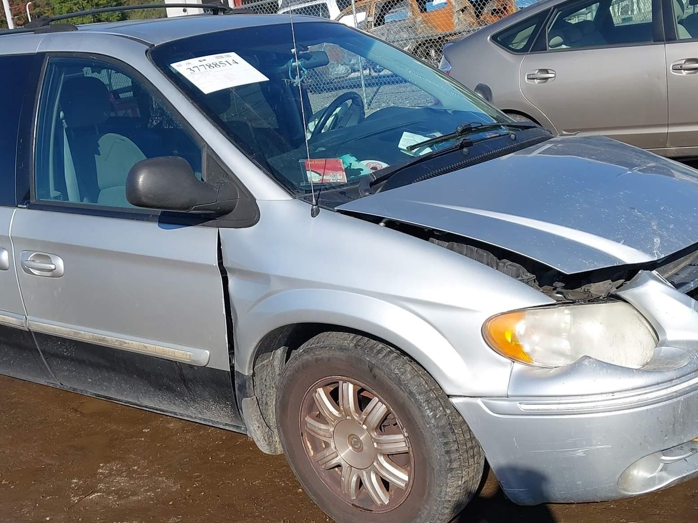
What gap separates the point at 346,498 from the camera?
3.28 meters

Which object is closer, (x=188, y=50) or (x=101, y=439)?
(x=188, y=50)

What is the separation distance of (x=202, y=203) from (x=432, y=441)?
3.74 feet

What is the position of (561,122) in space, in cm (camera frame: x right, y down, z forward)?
(169, -111, 757)

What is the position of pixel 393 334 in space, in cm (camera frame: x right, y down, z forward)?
(14, 23, 291)

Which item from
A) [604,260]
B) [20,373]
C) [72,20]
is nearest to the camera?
[604,260]

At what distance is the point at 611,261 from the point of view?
9.39 ft

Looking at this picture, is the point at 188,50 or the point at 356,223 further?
the point at 188,50

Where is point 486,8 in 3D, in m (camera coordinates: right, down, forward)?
(2.02, -3.74, 13.99)

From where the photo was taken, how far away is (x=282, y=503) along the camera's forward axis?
12.1ft

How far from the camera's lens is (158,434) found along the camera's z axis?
4518 millimetres

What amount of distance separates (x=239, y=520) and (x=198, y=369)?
635 mm

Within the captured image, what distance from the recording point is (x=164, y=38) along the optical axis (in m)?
3.81

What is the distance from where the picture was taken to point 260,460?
4.11 meters

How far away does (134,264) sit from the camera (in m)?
3.54

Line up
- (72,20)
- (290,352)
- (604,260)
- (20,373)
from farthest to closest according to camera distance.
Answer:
(72,20)
(20,373)
(290,352)
(604,260)

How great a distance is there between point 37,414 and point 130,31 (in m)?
2.31

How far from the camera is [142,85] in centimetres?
361

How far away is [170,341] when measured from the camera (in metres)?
3.59

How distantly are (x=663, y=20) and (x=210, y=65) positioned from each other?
4.62m

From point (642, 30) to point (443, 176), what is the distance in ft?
14.7

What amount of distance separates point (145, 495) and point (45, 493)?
519 mm

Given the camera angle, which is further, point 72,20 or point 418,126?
point 72,20
